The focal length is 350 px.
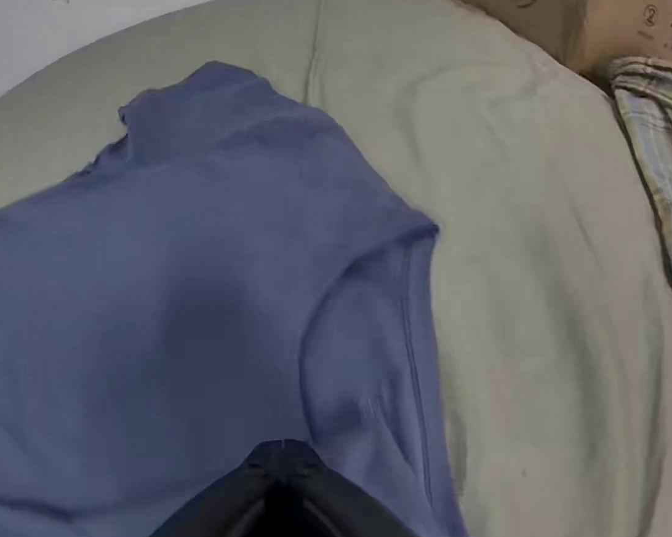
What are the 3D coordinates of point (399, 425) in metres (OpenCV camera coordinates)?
(0.032, 0.074, 0.156)

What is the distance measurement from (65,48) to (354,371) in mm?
1086

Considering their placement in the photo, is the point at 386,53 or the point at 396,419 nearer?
the point at 396,419

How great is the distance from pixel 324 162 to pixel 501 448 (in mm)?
217

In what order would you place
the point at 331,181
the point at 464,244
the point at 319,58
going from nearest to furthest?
1. the point at 464,244
2. the point at 331,181
3. the point at 319,58

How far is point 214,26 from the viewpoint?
1.670ft

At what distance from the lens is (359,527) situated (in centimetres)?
6.0

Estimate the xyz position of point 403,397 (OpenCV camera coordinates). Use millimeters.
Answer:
(34, 62, 163)

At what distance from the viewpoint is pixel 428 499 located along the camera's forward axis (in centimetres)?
13.6

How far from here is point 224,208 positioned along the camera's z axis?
8.93 inches

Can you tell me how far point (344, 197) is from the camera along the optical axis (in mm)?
235

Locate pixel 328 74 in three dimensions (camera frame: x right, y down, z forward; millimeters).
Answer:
(-2, -212, 348)

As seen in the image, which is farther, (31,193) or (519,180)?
(31,193)

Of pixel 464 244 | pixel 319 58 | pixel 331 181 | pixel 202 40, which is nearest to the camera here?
pixel 464 244

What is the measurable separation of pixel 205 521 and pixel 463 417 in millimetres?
137

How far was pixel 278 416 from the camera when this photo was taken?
158 millimetres

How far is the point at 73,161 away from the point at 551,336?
46.1cm

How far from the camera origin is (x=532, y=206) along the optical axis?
23.6 centimetres

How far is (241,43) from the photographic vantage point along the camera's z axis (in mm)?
434

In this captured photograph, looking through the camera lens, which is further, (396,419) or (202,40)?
(202,40)

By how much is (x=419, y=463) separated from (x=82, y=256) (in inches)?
9.98

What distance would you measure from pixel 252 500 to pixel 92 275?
20.3 cm

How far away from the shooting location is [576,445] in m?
0.145
